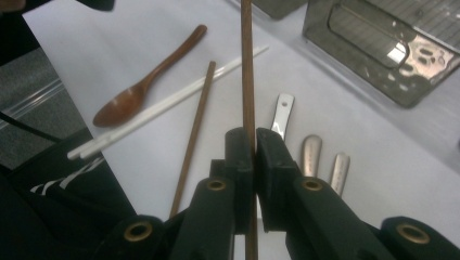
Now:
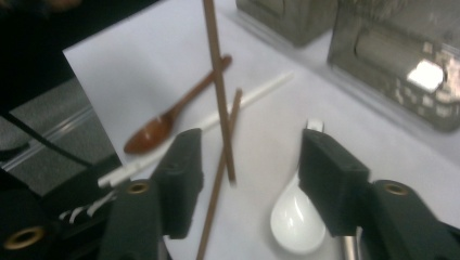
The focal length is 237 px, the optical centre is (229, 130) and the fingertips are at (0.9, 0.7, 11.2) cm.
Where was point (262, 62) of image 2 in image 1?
[237, 33]
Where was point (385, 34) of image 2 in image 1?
[357, 9]
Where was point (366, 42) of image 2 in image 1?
[338, 17]
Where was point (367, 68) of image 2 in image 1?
[338, 43]
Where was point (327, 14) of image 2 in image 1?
out of view
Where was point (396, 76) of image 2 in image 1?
[364, 52]
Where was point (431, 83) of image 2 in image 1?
[395, 60]
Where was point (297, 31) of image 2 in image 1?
[275, 3]
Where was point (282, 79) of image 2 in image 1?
[257, 52]
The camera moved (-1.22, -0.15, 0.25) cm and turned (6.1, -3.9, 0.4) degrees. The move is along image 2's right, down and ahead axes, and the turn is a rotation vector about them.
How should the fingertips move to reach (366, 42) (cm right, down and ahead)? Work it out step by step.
Match in image 1: (338, 17)
Lens distortion: small
Corrected for the turn = (338, 17) rotated by (-6.1, 3.9, -0.4) degrees = (352, 43)
Shift in x = 352 − 366 = -14 px
Pixels from centre = 352 − 229 = 123 px
Depth = (focal length × move right − pixels from centre × move ahead) ÷ shift = (237 × (-1.22) − 123 × 0.25) ÷ (-14) = (-289.14 − 30.75) ÷ (-14) = -319.89 ÷ (-14) = 22.8 cm
Right of the camera = (x − centre x) × depth ÷ focal length = (366 − 229) × 22.8 ÷ 237 = 13.2 cm
Down from the camera = (y − centre y) × depth ÷ focal length = (42 − 130) × 22.8 ÷ 237 = -8.5 cm
From the fingertips = (right, down, depth) − fingertips = (13.2, -8.5, 22.8) − (0.9, 0.7, 11.2) = (12.3, -9.2, 11.6) cm
Between the fingers? no
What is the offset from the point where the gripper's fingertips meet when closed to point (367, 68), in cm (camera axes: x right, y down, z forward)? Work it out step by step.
Match in image 1: (338, 43)
Lens distortion: small
Corrected for the turn = (338, 43) rotated by (-6.1, 3.9, -0.4) degrees = (354, 67)
Shift in x = 354 − 367 = -13 px
Pixels from centre = 354 − 229 = 125 px
Depth = (focal length × move right − pixels from centre × move ahead) ÷ shift = (237 × (-1.22) − 125 × 0.25) ÷ (-13) = (-289.14 − 31.25) ÷ (-13) = -320.39 ÷ (-13) = 24.6 cm
Right of the camera = (x − centre x) × depth ÷ focal length = (367 − 229) × 24.6 ÷ 237 = 14.3 cm
Down from the camera = (y − centre y) × depth ÷ focal length = (68 − 130) × 24.6 ÷ 237 = -6.4 cm
From the fingertips = (right, down, depth) − fingertips = (14.3, -6.4, 24.6) − (0.9, 0.7, 11.2) = (13.4, -7.1, 13.4) cm
Between the fingers? no
